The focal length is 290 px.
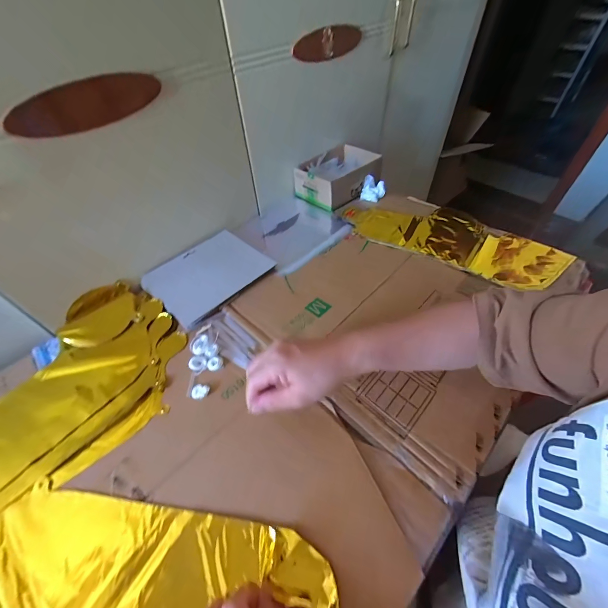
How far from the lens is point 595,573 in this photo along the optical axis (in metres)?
0.175

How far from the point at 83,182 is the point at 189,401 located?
0.484 meters

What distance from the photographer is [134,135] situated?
0.544 m

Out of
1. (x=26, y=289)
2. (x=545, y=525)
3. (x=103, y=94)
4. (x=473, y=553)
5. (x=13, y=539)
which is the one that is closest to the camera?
(x=545, y=525)

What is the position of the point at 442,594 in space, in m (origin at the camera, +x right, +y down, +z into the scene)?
(0.158, 0.330, 0.328)

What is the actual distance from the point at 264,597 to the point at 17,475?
32.1 cm

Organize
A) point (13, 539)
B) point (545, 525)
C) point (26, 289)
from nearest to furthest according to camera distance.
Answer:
point (545, 525) < point (13, 539) < point (26, 289)

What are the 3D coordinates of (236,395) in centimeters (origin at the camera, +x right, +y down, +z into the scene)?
(-9.2, 12.4, 39.1)

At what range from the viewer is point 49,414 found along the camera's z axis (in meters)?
0.386

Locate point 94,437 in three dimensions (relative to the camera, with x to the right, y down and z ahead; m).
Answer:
(-0.265, 0.168, 0.364)

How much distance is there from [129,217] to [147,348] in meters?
0.343

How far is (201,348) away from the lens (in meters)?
0.438

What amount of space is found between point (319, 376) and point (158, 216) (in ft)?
1.881

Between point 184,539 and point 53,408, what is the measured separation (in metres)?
0.258

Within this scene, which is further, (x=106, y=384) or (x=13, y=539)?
(x=106, y=384)

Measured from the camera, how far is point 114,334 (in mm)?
474

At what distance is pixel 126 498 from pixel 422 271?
551 mm

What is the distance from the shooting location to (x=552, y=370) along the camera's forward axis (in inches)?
11.44

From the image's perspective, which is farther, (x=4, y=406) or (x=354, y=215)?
(x=354, y=215)

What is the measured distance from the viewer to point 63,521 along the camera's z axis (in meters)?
0.309

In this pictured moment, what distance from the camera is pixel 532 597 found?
0.183 meters

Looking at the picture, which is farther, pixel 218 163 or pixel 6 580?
pixel 218 163

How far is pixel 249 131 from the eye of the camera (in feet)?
2.884
